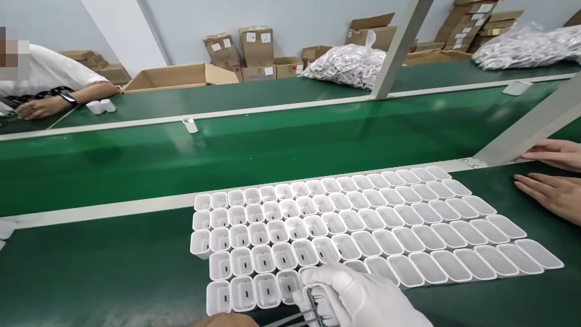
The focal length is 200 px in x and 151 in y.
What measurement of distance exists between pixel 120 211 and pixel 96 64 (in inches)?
145.57

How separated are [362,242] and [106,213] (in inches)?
17.70

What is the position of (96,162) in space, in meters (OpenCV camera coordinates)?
(-0.528, -0.005, 0.489)

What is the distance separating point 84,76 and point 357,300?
49.78 inches

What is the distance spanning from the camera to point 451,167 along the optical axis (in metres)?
0.480

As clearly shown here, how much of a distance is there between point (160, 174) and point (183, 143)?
0.534 feet

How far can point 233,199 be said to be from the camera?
36.8 centimetres

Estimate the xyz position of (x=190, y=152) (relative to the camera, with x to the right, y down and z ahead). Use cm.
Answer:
(-26.9, -3.8, 52.2)

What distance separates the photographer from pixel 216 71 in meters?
1.204

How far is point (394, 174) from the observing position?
1.297 ft

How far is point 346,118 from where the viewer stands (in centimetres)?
68.4

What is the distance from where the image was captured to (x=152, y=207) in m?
0.334

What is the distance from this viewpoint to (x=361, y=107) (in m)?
0.744

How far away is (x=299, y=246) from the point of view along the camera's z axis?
0.303 metres

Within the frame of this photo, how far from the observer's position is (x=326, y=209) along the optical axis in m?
0.363

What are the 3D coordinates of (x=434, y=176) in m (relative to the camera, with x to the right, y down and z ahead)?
(0.247, 0.032, 0.392)
